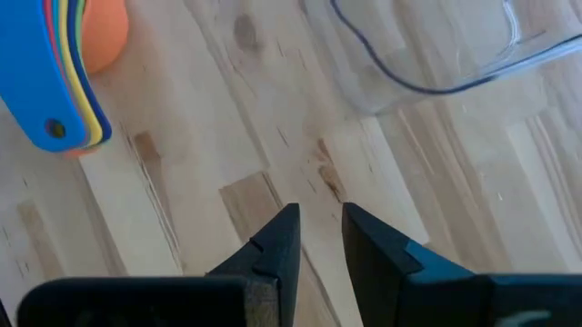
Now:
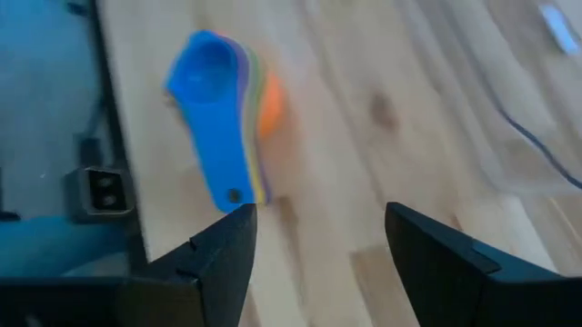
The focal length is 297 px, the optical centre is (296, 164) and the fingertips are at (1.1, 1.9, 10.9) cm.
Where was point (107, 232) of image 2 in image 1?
out of view
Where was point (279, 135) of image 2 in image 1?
[131, 56]
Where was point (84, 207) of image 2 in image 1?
out of view
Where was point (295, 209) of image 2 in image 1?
[156, 147]
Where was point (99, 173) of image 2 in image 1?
out of view
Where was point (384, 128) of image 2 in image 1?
[249, 53]
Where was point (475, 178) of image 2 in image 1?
[340, 103]
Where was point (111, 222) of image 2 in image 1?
out of view
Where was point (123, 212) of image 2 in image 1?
out of view
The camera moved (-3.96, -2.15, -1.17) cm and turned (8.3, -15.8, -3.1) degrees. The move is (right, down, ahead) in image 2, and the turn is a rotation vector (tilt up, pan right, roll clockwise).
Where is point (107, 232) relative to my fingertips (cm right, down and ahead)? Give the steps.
Same point in image 1: out of view, so can't triangulate
Depth ≈ 28.5 cm
Right of the camera ≈ -18.4 cm
Down from the camera ≈ 6.6 cm
Offset = (right, down, depth) - fingertips = (-18.4, 6.6, 28.5) - (1.1, 1.9, 10.9) = (-19.5, 4.7, 17.6) cm
Would the fingertips close on that exact spot? no
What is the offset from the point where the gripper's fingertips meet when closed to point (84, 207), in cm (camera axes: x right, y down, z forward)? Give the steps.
Same point in image 1: out of view, so can't triangulate
Depth ≈ 24.4 cm
Right of the camera ≈ -17.7 cm
Down from the camera ≈ 3.6 cm
Offset = (right, down, depth) - fingertips = (-17.7, 3.6, 24.4) - (1.1, 1.9, 10.9) = (-18.8, 1.7, 13.5) cm
Would the fingertips close on that exact spot? no
